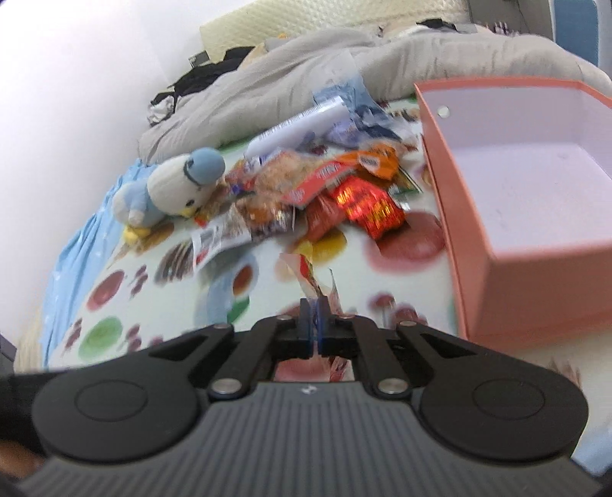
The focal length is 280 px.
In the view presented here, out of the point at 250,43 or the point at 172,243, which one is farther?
the point at 250,43

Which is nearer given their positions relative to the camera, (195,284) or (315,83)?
(195,284)

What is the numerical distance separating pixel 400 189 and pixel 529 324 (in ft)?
0.817

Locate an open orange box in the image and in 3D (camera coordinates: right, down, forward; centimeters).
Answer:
(536,199), at (28.3, -4.7, 27.3)

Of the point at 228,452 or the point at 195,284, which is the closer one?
the point at 228,452

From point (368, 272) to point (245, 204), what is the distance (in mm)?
198

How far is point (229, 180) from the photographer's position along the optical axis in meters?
0.471

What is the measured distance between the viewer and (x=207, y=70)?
1298mm

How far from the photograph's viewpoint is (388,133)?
43.0cm

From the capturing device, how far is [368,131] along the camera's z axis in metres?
0.445

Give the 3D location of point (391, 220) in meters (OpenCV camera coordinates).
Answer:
(0.092, -0.020, 0.317)

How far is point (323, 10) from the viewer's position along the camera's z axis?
1372 mm

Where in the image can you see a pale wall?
(77, 77)

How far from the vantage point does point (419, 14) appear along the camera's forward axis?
128.8 centimetres

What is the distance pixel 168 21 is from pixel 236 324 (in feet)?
7.667

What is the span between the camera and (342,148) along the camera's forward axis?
50.0 centimetres

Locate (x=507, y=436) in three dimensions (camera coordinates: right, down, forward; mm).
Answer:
(37, 37, 33)

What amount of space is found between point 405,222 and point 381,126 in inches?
7.73

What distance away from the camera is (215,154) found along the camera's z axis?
436 mm
